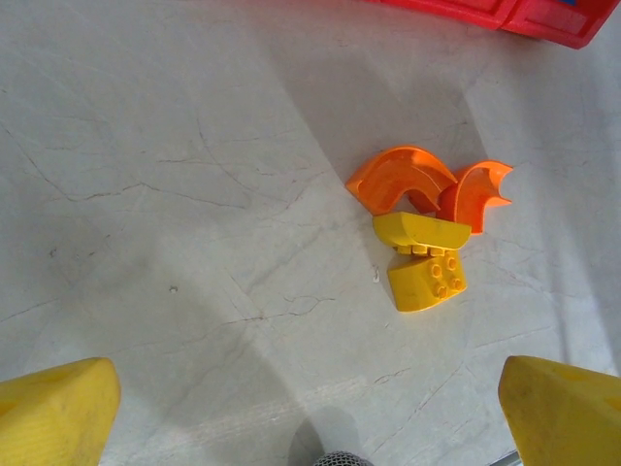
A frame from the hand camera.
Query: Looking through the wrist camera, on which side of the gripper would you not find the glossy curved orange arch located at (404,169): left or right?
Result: left
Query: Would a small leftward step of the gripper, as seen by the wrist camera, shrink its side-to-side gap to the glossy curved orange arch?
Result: no
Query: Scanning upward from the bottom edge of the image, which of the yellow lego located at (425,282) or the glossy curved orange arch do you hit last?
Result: the glossy curved orange arch
